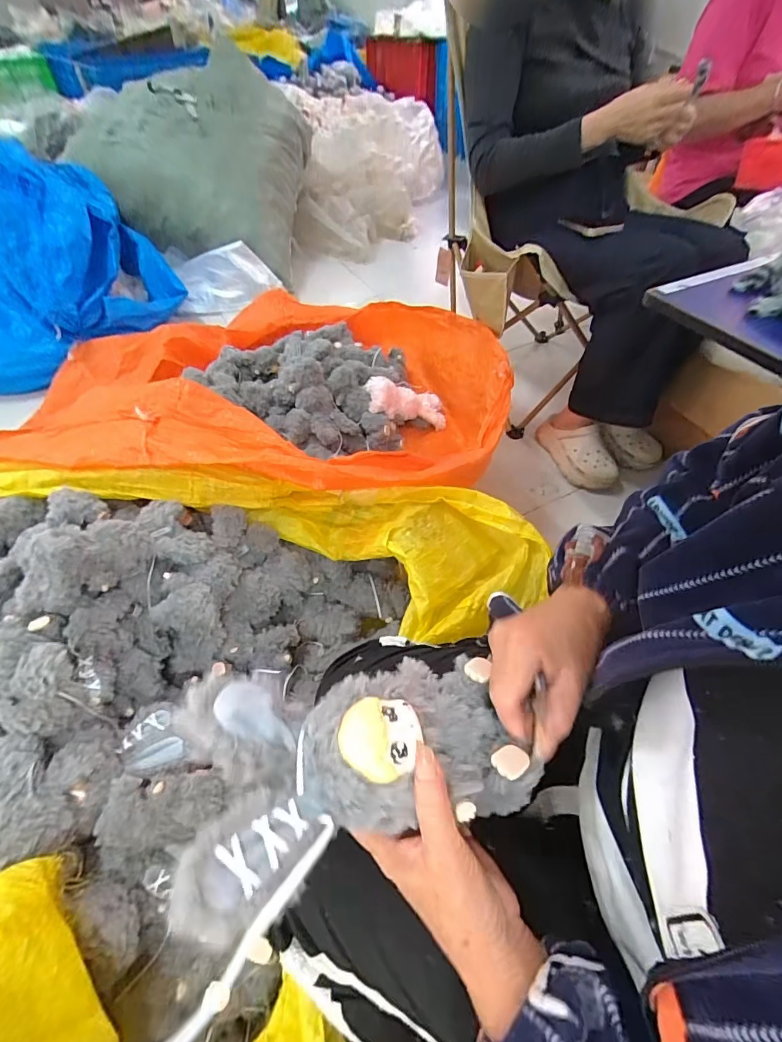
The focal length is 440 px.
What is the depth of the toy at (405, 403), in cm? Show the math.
Endpoints: (366, 392), (446, 420)
True span ~ 22.8 cm
Span in the image = sqrt((446 - 366)**2 + (420 - 392)**2) = 85 px
Depth = focal length * true span / span in the image = 440 * 22.8 / 85 = 118.0 cm
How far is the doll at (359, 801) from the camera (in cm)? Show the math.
Endpoints: (167, 924), (524, 752)
True span ~ 25.7 cm
Span in the image = sqrt((524 - 167)**2 + (924 - 752)**2) = 396 px
Depth = focal length * true span / span in the image = 440 * 25.7 / 396 = 28.6 cm
